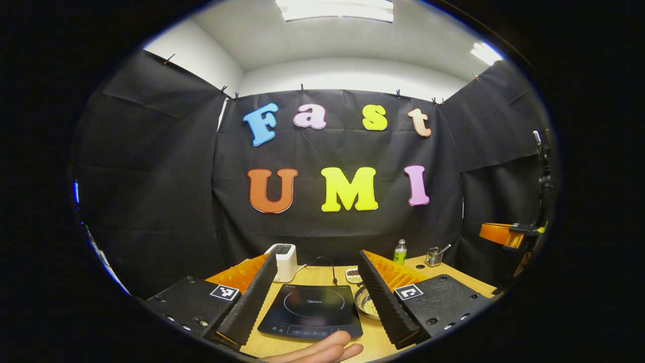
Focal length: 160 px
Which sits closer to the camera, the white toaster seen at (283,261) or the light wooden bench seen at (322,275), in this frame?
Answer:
the white toaster
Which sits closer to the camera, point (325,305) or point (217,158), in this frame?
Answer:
point (325,305)
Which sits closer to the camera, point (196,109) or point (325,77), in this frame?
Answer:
point (196,109)
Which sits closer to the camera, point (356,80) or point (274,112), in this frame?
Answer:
point (274,112)
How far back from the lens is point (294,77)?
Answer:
about 162.0 centimetres
